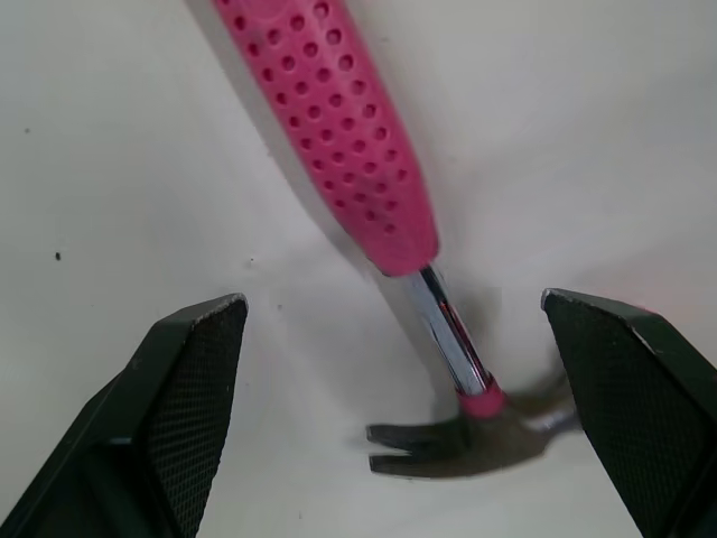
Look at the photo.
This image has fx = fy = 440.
Q1. distance from camera to pixel (82, 114) in meters? Tell me briefly.
A1. About 0.092 meters.

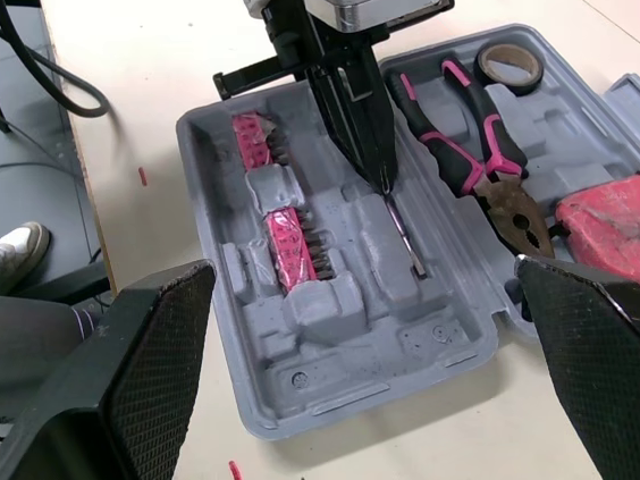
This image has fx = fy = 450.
Q2. distance from camera to the red tape measure at pixel (629, 218) in meters? Tell me briefly.
A2. About 0.221 meters.

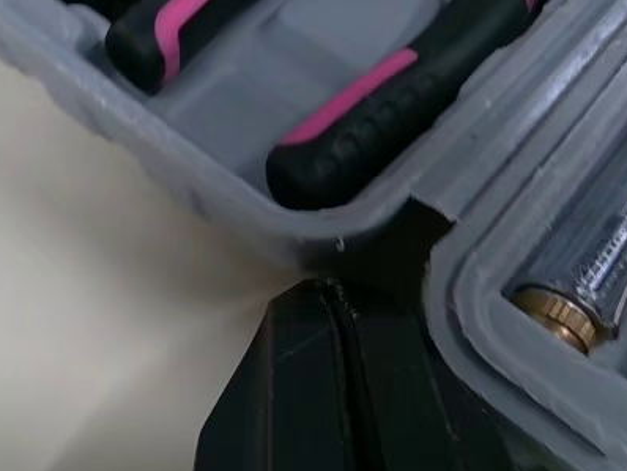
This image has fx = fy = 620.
Q3. distance from camera to the tool case at pixel (126, 126) in meters? Tell me briefly.
A3. About 0.095 meters.

